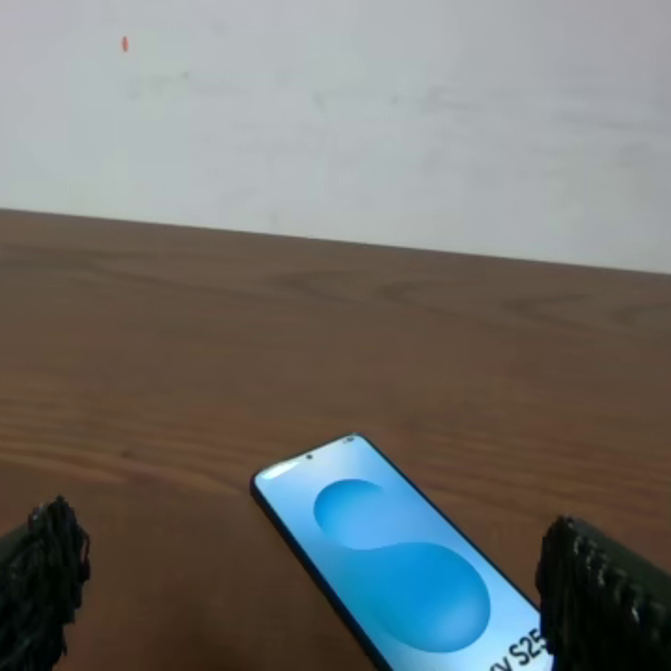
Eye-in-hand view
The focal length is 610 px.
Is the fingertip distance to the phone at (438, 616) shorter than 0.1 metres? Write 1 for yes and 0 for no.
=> 0
